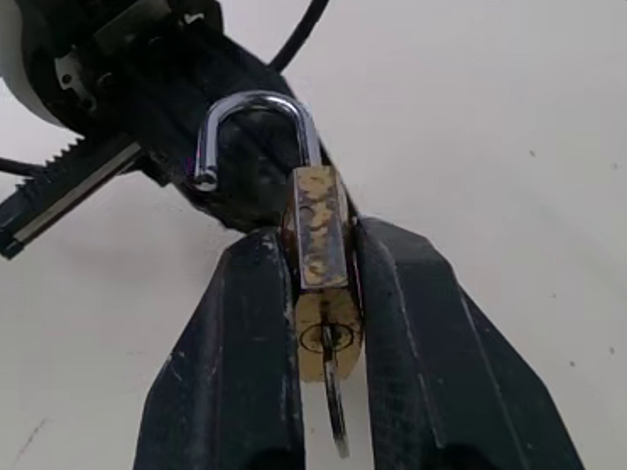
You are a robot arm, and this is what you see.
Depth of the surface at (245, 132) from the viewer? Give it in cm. 13.6 cm
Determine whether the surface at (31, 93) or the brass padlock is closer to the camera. the brass padlock
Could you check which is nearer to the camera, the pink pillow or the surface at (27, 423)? no pink pillow in this image
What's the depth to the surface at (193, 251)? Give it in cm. 29.1 cm
